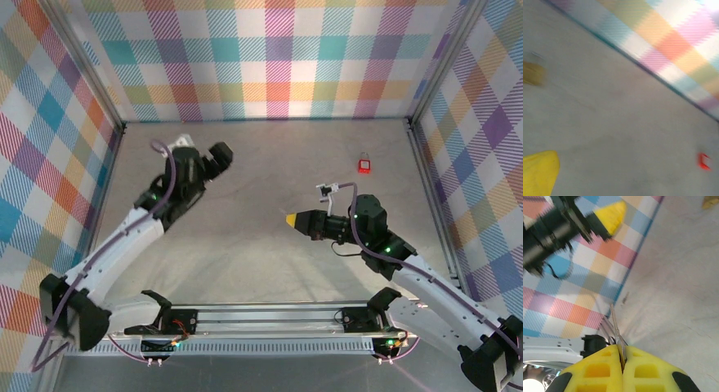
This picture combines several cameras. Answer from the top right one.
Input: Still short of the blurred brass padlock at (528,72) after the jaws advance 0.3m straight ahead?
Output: no
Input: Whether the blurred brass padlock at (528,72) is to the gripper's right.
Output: no
